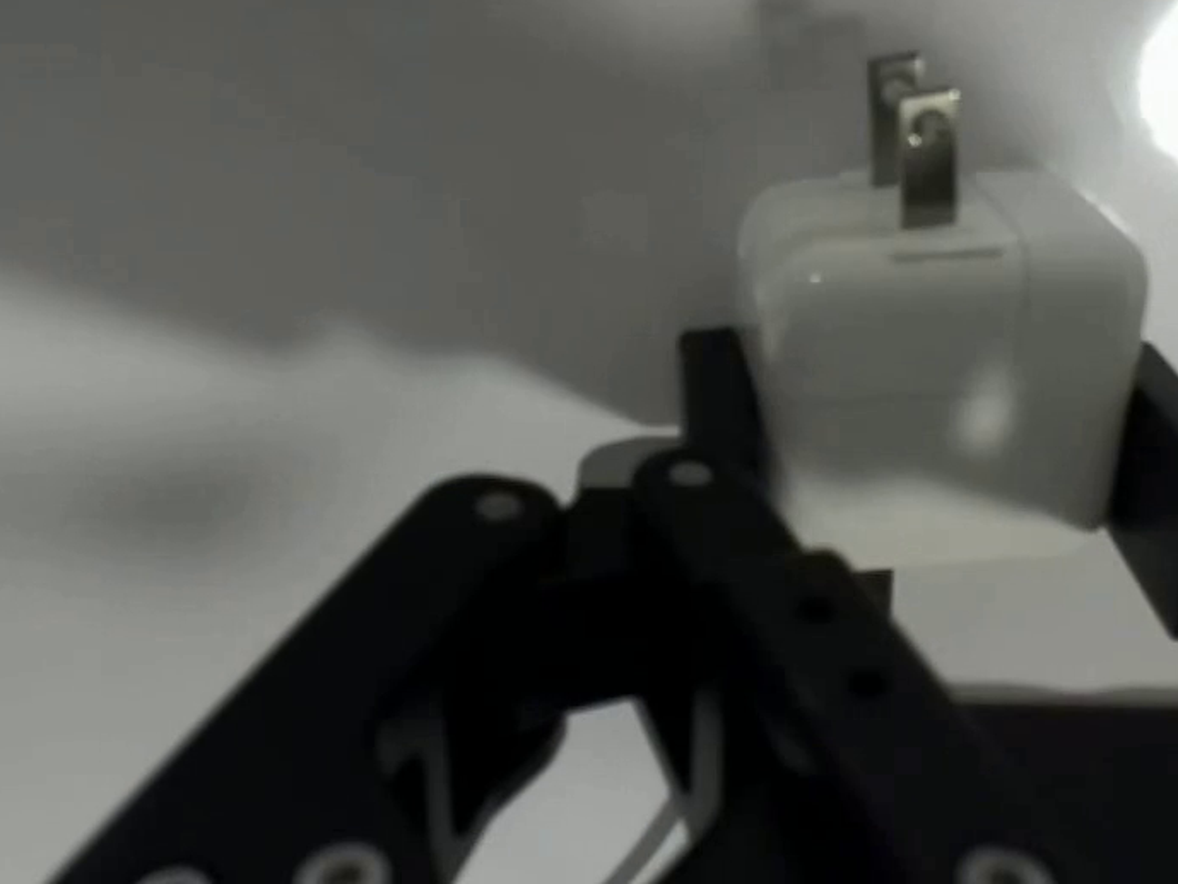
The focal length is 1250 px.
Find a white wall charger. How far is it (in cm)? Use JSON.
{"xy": [942, 354], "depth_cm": 14.1}
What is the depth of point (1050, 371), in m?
0.14
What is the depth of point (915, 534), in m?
0.15
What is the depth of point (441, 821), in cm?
10.1
